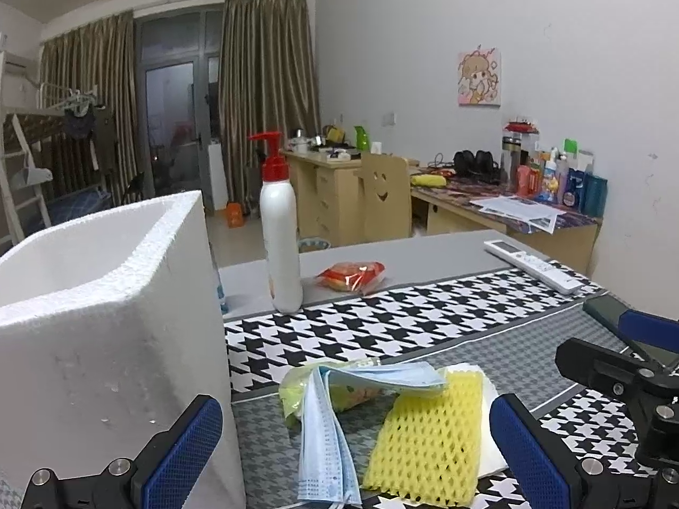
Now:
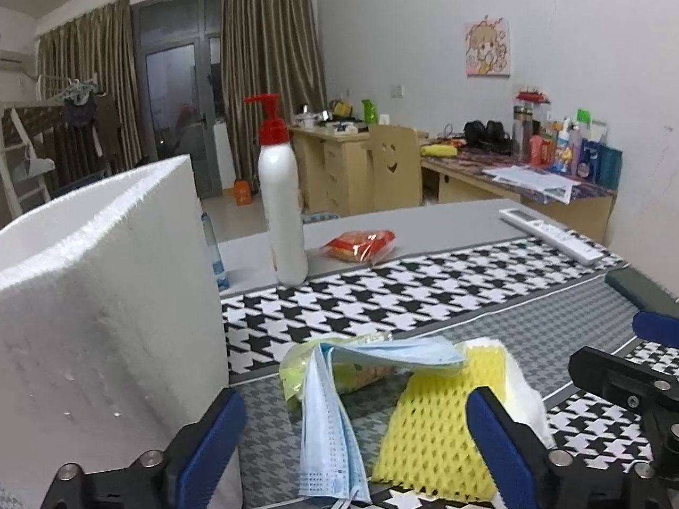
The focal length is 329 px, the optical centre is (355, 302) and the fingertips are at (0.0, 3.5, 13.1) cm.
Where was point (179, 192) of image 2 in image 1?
[196, 228]
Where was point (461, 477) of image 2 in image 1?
[441, 485]
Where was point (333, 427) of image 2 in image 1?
[328, 439]
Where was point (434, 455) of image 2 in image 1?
[417, 466]
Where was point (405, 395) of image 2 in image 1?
[391, 414]
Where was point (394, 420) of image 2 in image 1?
[381, 436]
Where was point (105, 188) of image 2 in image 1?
[122, 216]
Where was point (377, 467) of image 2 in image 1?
[366, 476]
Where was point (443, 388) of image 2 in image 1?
[426, 408]
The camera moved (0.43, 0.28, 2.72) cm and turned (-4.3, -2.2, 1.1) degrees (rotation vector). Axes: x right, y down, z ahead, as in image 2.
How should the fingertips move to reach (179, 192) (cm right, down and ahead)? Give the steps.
In image 1: (196, 228)
Lens distortion: too large to triangulate
Depth: about 15.6 cm
Right of the camera: about -9.8 cm
Down from the camera: about -6.1 cm
From the fingertips = (right, down, depth) - fingertips = (-9.8, -6.1, 15.6) - (0.0, 3.5, 13.1) = (-9.8, -9.6, 2.5) cm
Is that point where the fingertips would close? no
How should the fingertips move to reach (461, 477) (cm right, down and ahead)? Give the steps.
In image 1: (441, 485)
Lens distortion: too large to triangulate
Depth: about 15.1 cm
Right of the camera: about 5.7 cm
Down from the camera: about 9.3 cm
From the fingertips = (right, down, depth) - fingertips = (5.7, 9.3, 15.1) - (0.0, 3.5, 13.1) = (5.7, 5.8, 2.0) cm
Is that point where the fingertips would close? no
